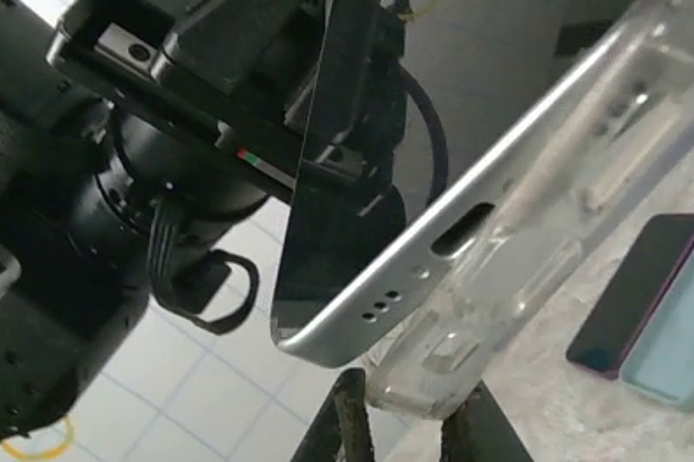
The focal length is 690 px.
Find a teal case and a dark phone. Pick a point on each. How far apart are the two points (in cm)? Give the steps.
Teal case: at (673, 364), depth: about 45.4 cm
Dark phone: at (665, 241), depth: about 54.6 cm
Offset in the image plane: about 7.6 cm
Depth offset = 54.6 - 45.4 = 9.2 cm
Total distance = sqrt(offset in the image plane^2 + depth offset^2) = sqrt(7.6^2 + 9.2^2) = 11.9 cm
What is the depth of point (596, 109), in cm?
6.0
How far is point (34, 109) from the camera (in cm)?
22.9
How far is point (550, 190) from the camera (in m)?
0.065
